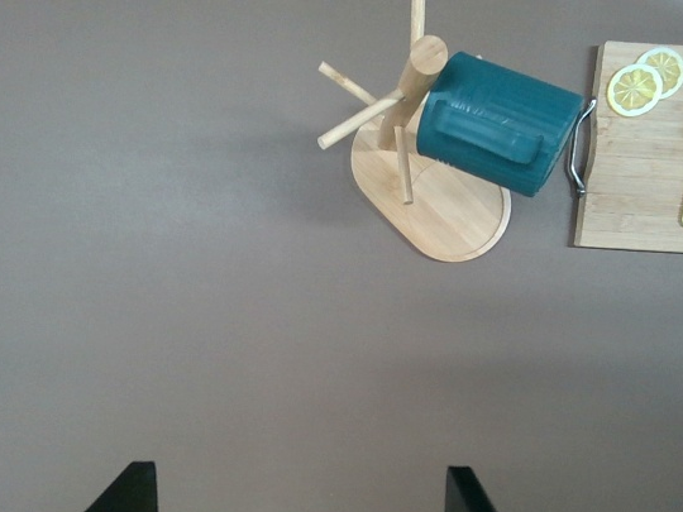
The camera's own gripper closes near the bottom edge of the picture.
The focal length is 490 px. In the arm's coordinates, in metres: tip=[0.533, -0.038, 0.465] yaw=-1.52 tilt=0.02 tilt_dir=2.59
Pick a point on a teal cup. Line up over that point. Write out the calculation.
Teal cup: at (496, 123)
Where the gripper would land: (329, 319)
Gap right in the image ~ 0.122 m
Gap up in the image ~ 0.166 m
Image right, in the arm's axes = (cos(yaw), sin(yaw)) = (cos(-1.52), sin(-1.52)) = (0.051, -0.999)
Image up, in the arm's axes = (-sin(yaw), cos(yaw)) = (0.999, 0.051)
Move = gap right * image right + gap up * image up = 0.122 * (0.051, -0.999) + 0.166 * (0.999, 0.051) = (0.172, -0.113) m
New position = tip + move = (0.533, -0.038) + (0.172, -0.113) = (0.705, -0.151) m
Distance to move = sqrt(0.172**2 + (-0.113)**2) = 0.206 m
Lined up to begin with (within 0.02 m)? 0.206 >= 0.02, so no
